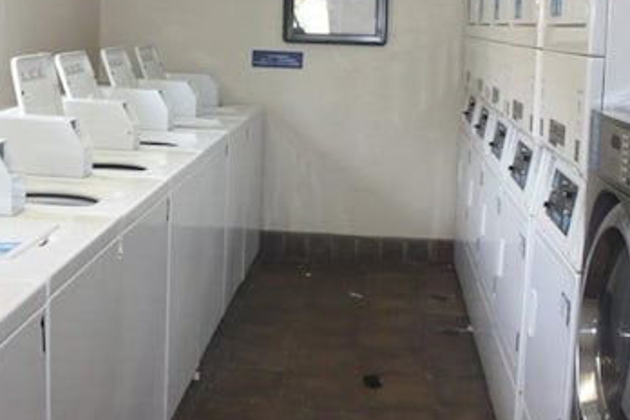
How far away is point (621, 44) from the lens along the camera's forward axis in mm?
2267

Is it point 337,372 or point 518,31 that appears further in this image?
point 337,372

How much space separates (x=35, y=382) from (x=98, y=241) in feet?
1.58

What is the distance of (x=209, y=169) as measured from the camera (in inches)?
154

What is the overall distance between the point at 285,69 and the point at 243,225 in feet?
3.95

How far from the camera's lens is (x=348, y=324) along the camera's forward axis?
4673 millimetres

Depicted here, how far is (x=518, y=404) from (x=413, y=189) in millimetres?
2867

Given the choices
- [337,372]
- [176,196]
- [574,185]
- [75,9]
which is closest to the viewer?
[574,185]

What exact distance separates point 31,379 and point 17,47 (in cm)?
290

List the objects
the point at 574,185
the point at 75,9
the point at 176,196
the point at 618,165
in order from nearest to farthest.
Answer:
the point at 618,165
the point at 574,185
the point at 176,196
the point at 75,9

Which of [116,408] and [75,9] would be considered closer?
[116,408]

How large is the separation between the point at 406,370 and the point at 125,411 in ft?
5.68

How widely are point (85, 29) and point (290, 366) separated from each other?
2566 mm

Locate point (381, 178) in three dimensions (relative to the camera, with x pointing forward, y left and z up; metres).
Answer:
(5.86, -0.41, 0.20)

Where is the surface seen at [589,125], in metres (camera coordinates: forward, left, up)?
(2.28, -0.67, 0.21)

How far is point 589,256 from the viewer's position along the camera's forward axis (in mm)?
2241

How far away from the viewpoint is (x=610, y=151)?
2087 mm

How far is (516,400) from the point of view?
3.11 metres

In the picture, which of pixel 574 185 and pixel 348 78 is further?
pixel 348 78

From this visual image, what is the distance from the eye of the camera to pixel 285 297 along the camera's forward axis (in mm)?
5047

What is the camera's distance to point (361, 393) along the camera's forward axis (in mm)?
3832

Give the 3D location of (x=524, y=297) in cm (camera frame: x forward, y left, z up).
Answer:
(304, -67, -28)

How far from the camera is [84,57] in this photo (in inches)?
165
